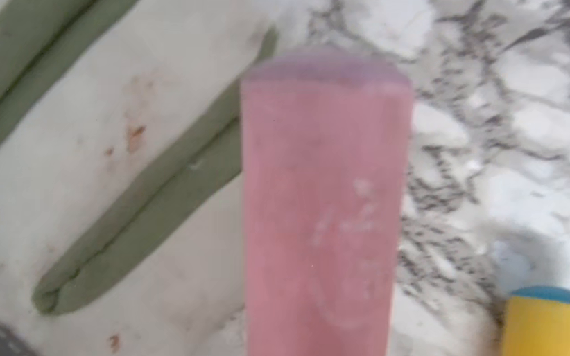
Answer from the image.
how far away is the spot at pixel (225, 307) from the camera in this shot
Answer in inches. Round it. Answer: Approximately 5 in.
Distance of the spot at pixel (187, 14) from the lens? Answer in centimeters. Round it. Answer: Approximately 12 cm.
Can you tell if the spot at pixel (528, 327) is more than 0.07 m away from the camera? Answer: Yep.
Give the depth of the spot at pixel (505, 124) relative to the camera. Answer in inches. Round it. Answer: Approximately 6 in.
